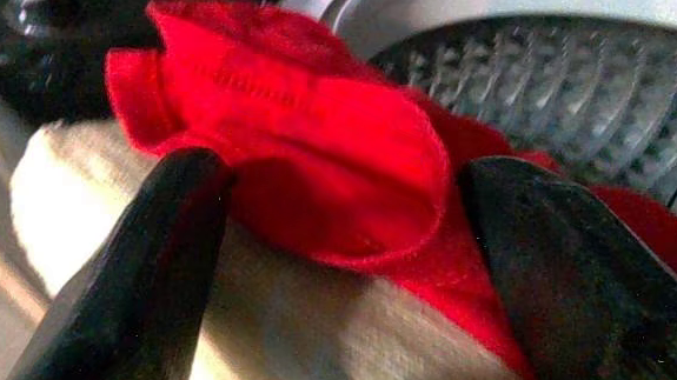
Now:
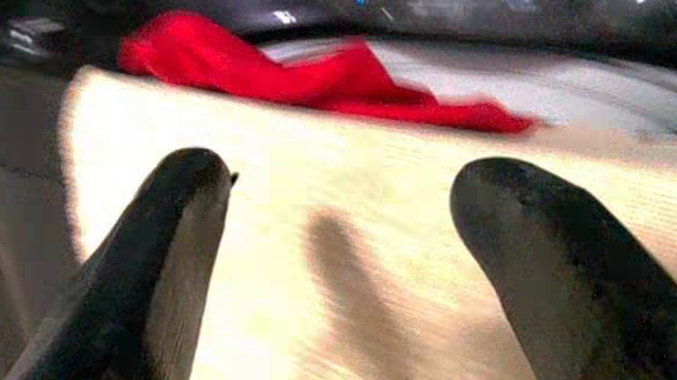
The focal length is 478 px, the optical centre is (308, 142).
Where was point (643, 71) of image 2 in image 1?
out of view
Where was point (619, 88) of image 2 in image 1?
out of view
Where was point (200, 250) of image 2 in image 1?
on the gripper
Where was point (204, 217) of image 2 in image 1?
on the gripper
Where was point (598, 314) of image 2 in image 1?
on the gripper
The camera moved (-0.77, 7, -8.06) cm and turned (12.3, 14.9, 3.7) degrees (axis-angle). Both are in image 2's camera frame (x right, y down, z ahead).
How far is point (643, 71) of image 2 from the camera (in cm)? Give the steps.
Match in image 1: out of view, so can't triangulate
Depth ≈ 39.0 cm
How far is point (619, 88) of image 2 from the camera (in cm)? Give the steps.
Match in image 1: out of view, so can't triangulate
Depth ≈ 40.8 cm
